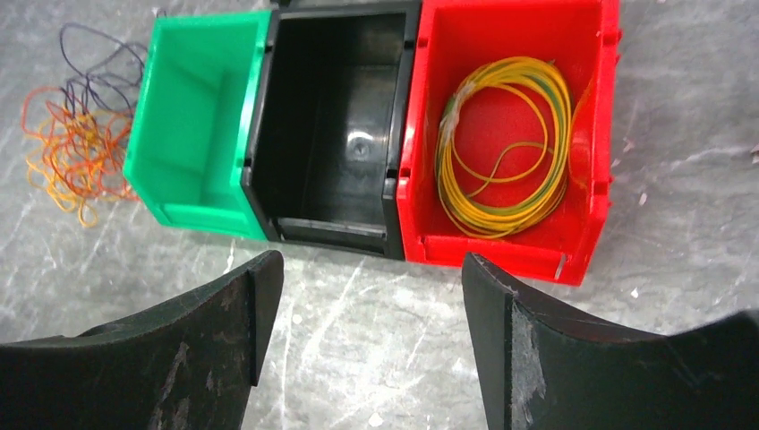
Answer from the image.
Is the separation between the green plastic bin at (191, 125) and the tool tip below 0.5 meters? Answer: Yes.
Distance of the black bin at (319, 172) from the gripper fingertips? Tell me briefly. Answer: Right now, the black bin at (319, 172) is 22.1 centimeters from the gripper tips.
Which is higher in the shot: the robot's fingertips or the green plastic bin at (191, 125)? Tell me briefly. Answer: The green plastic bin at (191, 125) is higher in the shot.
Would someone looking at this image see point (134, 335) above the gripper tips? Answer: No.
